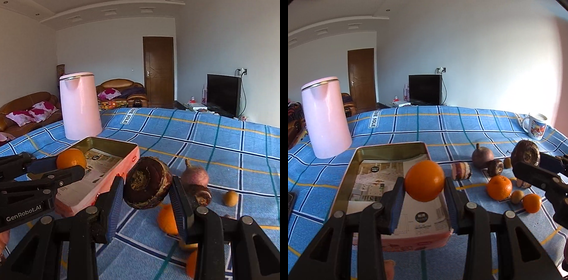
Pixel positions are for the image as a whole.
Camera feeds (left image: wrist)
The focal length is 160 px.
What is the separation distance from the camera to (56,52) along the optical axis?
3.596 meters

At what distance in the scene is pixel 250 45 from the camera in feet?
3.561

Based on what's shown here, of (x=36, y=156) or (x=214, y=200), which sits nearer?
(x=214, y=200)

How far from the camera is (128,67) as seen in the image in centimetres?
401.6

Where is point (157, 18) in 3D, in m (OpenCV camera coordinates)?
(0.466, -3.495, 3.435)

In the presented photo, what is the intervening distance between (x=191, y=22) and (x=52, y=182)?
3.609 m

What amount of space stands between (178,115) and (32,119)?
2354mm

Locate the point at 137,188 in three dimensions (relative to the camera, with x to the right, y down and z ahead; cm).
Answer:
(-0.2, 3.5, 10.9)

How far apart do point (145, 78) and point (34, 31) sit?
347.8cm

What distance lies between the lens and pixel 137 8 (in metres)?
2.897

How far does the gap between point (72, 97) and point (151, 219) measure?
1.332 feet

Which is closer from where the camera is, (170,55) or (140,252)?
(140,252)

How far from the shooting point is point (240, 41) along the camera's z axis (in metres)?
1.225

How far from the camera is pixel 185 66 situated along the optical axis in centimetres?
333.0

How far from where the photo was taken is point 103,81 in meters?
4.109

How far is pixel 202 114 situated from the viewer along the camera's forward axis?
463 mm

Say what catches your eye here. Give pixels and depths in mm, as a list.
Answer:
- orange (71, 158): 172 mm
- small round fruit (231, 198): 196 mm
- dark brown round fruit (147, 183): 107 mm
- tin box (113, 144): 360 mm

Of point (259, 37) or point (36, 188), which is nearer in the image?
point (36, 188)
